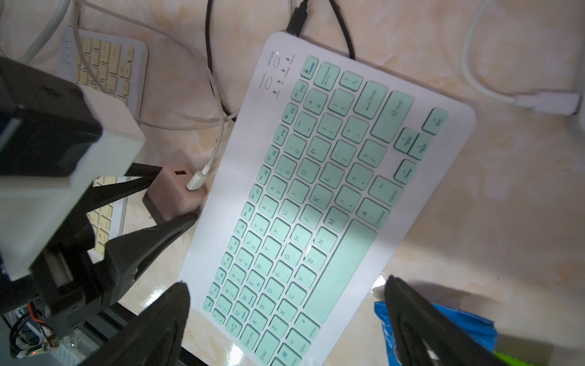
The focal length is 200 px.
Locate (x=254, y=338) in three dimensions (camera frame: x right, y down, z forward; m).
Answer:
(-0.027, 0.137, 0.185)

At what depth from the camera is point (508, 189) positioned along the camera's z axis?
0.411 ft

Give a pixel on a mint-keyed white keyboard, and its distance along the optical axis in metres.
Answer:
(332, 189), 0.155 metres

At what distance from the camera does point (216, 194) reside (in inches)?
7.49

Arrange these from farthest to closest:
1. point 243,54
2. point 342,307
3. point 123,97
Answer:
1. point 123,97
2. point 243,54
3. point 342,307

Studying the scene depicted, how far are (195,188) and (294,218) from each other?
0.097 metres

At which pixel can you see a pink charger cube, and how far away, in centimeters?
(177, 193), 18.1 centimeters

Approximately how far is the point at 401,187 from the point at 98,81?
33.1 centimetres

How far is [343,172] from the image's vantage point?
15.0cm

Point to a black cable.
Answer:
(297,19)

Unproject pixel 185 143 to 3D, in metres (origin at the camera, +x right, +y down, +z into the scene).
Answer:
(-0.101, -0.031, 0.207)

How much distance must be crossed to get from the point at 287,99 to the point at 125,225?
23.7 cm

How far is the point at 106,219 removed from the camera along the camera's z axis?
250mm

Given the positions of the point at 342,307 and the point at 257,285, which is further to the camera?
the point at 257,285

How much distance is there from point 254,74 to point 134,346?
16.7 cm

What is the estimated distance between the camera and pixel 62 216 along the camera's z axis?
3.99 inches

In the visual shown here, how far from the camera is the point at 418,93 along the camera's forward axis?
13.4 centimetres

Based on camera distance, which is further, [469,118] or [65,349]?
[65,349]

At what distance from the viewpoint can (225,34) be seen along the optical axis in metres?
0.186

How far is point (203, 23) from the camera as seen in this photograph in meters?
0.193
